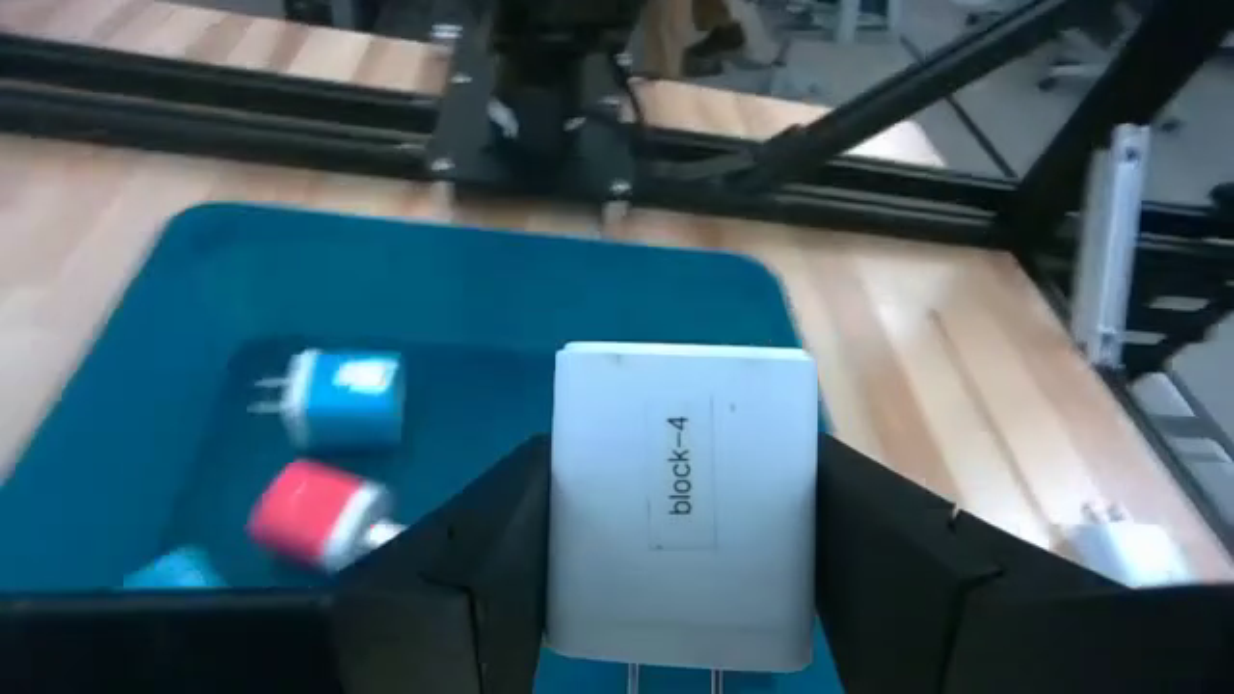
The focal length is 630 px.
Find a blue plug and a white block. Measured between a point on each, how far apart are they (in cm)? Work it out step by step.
Blue plug: at (340, 403), depth ≈ 24.7 cm
White block: at (683, 417), depth ≈ 9.2 cm
Offset across the image ≈ 12.1 cm
Depth offset = 24.7 − 9.2 = 15.5 cm
Straight-line distance = √(offset across the image² + depth offset²) = √(12.1² + 15.5²) = 19.7 cm
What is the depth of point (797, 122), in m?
0.546
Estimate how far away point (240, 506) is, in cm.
24.4
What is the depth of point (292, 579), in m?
0.229
